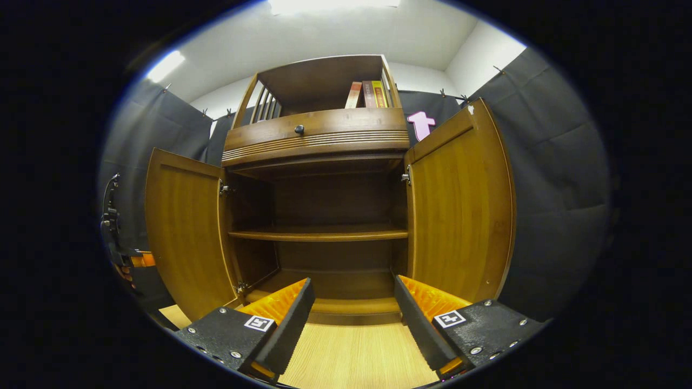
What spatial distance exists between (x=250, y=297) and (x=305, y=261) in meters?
0.407

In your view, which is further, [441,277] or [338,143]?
[338,143]

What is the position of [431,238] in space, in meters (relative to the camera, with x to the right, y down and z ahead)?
(0.173, 0.095, 0.321)

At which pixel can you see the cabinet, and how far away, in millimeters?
(319, 135), 431 millimeters

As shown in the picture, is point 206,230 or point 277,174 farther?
point 277,174

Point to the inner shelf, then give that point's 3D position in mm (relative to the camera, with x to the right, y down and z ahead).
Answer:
(319, 234), at (-81, 119, 486)

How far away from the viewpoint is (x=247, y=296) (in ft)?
1.541

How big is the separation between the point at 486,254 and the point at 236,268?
2.226ft

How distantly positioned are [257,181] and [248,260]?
381mm

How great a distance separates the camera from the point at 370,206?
31.94 inches

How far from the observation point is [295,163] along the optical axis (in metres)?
0.453

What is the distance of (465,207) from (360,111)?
400mm

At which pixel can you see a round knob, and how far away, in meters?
(299, 129), 0.417 meters

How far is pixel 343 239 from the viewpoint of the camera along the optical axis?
43.8 cm

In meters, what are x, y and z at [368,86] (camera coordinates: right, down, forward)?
(0.093, -0.575, 0.623)

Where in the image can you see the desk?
[351, 362]

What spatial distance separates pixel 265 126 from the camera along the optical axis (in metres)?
0.445

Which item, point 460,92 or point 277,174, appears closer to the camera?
point 277,174

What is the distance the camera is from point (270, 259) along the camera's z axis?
0.766 m

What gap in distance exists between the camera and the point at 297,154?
1.391ft

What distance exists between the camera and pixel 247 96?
0.518 metres
